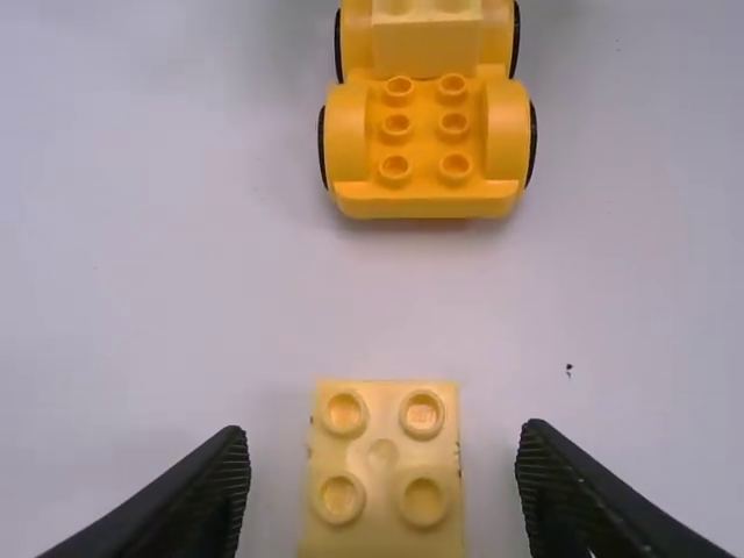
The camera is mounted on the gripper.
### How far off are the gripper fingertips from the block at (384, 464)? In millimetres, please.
4 millimetres

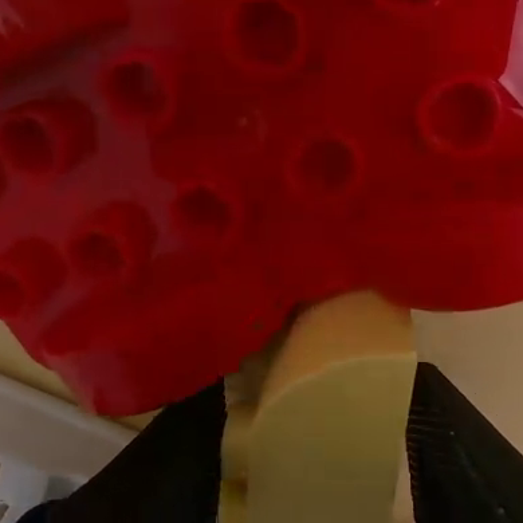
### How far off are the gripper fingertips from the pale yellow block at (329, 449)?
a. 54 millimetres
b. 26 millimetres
b

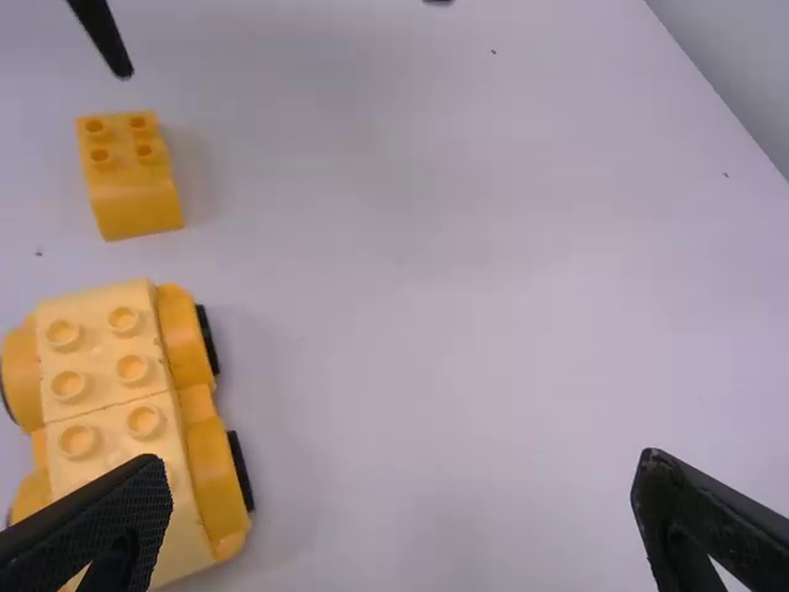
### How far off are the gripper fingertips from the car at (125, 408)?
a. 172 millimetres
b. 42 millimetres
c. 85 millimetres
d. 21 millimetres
c

